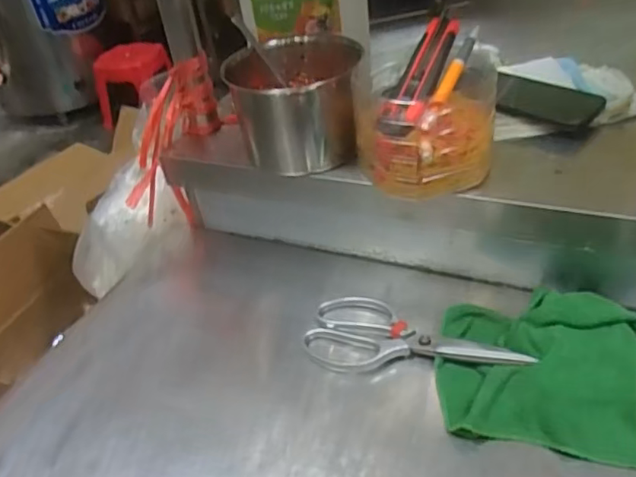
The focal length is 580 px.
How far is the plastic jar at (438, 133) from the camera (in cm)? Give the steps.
Edges: (406, 50), (406, 197)
Actual size ≈ 14.6 cm
Size in pixels = 197 − 50 = 147 px
Distance from the camera = focal length × actual size ÷ size in pixels = 580 × 14.6 ÷ 147 = 57.6 cm
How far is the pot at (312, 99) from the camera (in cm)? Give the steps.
Edges: (220, 68), (355, 68)
Actual size ≈ 15.3 cm
Size in pixels = 355 − 220 = 135 px
Distance from the camera = focal length × actual size ÷ size in pixels = 580 × 15.3 ÷ 135 = 65.7 cm
